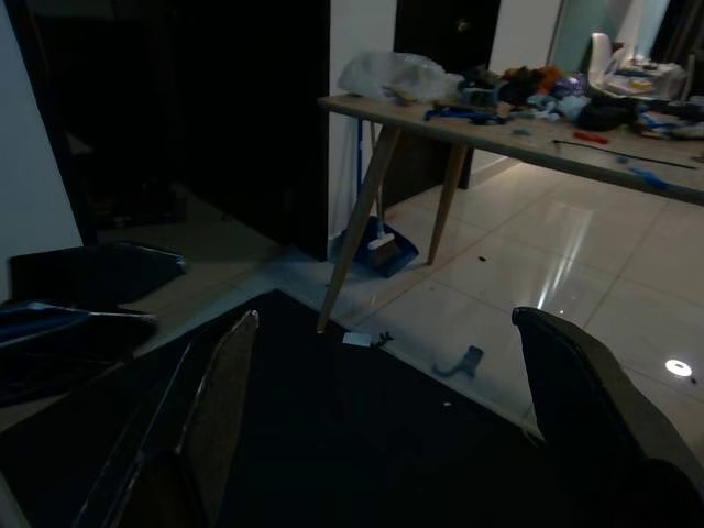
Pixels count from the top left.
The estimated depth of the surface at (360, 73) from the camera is 102.9 centimetres.
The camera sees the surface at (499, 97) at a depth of 106.5 centimetres.
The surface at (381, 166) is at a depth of 109.7 centimetres.
